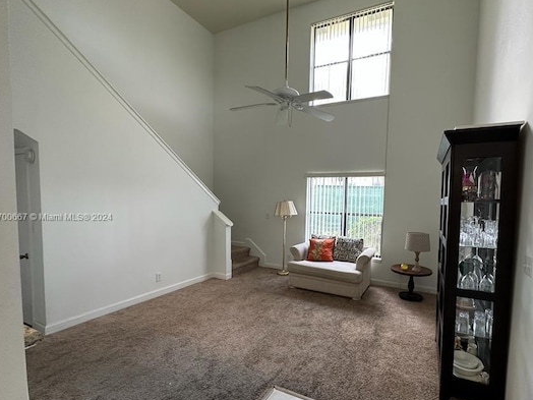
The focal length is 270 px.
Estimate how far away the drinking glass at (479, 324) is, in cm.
206.8
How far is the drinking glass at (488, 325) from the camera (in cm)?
199.3
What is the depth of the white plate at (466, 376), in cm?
199.3
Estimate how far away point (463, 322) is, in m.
2.094
